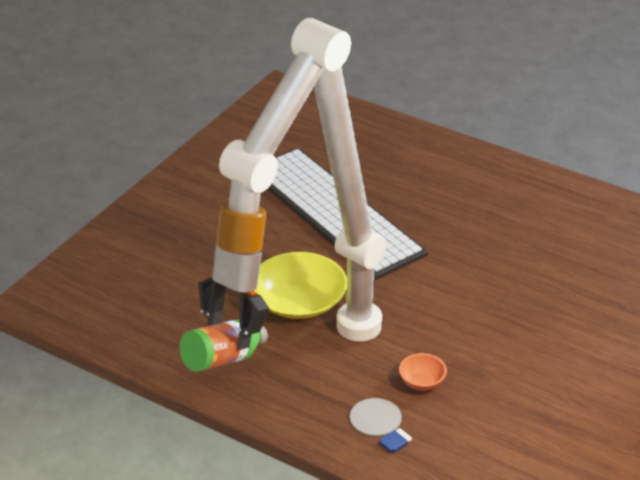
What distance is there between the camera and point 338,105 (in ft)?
7.999

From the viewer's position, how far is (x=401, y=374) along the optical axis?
2.700 meters

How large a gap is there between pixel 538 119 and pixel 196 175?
6.041 ft

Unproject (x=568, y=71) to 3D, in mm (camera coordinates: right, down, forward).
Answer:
(806, -546, 5003)

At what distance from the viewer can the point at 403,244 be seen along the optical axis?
3.008 meters

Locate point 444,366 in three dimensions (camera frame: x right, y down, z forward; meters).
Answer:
(0.219, 0.223, 2.716)

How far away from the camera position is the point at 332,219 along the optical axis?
10.076 feet

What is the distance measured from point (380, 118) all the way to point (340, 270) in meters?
0.587

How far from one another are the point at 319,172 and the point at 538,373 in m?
0.707

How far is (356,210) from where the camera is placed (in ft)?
8.595

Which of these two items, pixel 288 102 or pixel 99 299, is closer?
pixel 288 102

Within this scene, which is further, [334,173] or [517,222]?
[517,222]

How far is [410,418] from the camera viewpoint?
8.723 ft

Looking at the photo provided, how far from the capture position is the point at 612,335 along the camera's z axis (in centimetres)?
282.5

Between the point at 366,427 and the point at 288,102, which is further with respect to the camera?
the point at 366,427

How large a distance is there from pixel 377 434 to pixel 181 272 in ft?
1.867

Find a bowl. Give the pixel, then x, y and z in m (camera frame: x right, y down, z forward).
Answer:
[422,371], at (0.182, 0.234, 2.743)

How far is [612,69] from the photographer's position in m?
5.012
